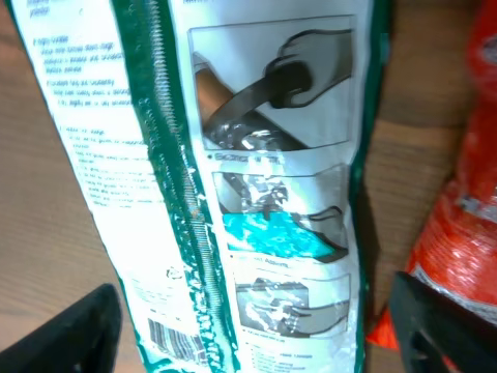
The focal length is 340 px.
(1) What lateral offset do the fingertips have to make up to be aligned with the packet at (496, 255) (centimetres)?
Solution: 7.7 cm to the right, approximately.
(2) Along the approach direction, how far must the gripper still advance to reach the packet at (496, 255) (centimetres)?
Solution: About 1.3 cm, forward only.
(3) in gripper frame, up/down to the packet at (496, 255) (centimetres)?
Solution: 0.9 cm up relative to the gripper axis.
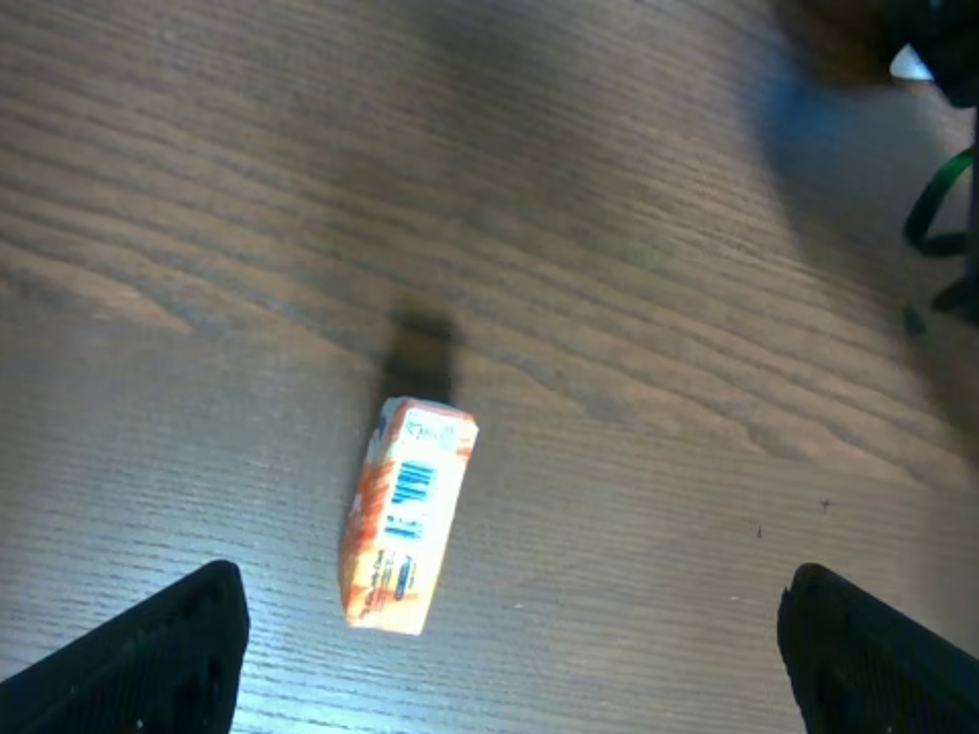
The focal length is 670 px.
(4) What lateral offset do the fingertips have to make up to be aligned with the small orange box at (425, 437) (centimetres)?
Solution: 2.7 cm to the left, approximately.
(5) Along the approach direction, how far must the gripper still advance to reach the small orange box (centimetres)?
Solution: About 11.4 cm, forward only.
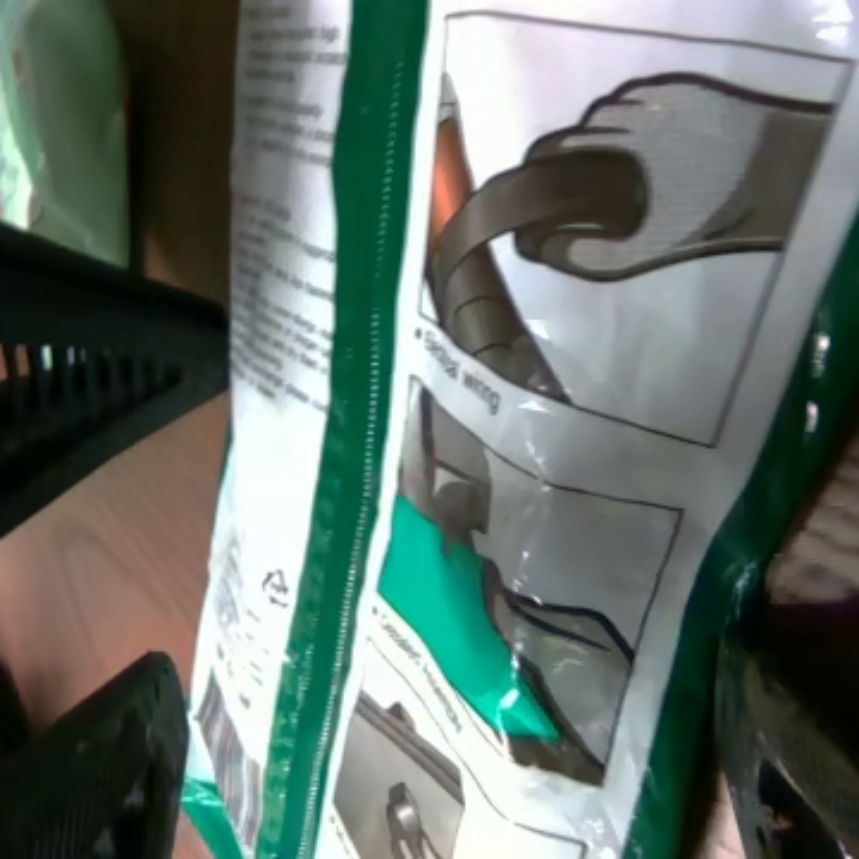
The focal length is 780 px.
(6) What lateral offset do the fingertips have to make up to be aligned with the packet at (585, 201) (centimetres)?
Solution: 1.9 cm to the right, approximately.
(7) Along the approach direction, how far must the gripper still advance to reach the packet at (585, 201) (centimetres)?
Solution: About 2.7 cm, forward only.
